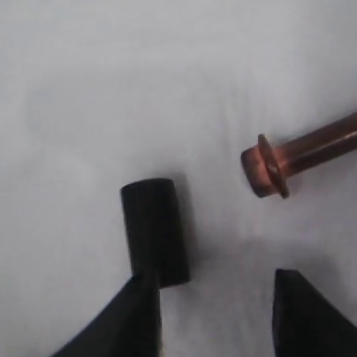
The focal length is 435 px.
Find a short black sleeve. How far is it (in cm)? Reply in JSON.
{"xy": [156, 229], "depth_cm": 14.3}
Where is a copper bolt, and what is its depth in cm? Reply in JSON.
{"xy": [352, 132], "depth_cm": 13.2}
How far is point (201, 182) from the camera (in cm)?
15.4
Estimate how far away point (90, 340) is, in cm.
8.2
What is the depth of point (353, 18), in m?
0.144
